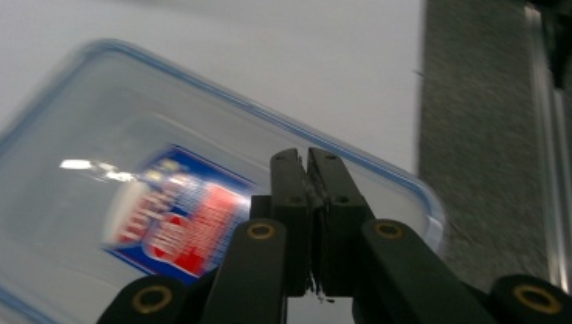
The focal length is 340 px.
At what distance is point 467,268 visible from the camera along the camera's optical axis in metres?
0.752

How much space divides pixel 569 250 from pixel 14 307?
1.018m

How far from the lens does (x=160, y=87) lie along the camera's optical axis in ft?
0.779

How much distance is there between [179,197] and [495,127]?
0.918 meters

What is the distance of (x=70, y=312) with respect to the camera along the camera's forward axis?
0.185 metres

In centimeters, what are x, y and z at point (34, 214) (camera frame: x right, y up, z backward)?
(-15.5, -3.2, -20.0)

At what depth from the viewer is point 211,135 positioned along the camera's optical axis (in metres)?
0.230

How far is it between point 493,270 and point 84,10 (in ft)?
2.858

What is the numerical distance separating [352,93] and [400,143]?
0.050 metres

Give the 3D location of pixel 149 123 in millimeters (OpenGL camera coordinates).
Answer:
(-94, 27, -228)

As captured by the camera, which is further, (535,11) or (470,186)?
(535,11)

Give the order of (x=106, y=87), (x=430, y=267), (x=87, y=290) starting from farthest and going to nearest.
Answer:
(x=106, y=87)
(x=87, y=290)
(x=430, y=267)

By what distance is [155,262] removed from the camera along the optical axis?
0.196 metres

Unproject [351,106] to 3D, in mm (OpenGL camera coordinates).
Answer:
(47, 41, -246)

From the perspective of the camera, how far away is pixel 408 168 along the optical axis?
234mm

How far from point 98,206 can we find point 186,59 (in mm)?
121

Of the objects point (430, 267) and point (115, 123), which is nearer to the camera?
point (430, 267)

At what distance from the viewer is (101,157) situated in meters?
0.216

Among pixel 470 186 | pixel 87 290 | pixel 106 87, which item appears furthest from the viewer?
pixel 470 186

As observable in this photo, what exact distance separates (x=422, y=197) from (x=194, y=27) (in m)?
0.209

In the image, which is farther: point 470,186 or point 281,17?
point 470,186

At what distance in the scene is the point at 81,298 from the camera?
18.8 centimetres

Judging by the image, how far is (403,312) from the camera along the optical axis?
0.177 feet
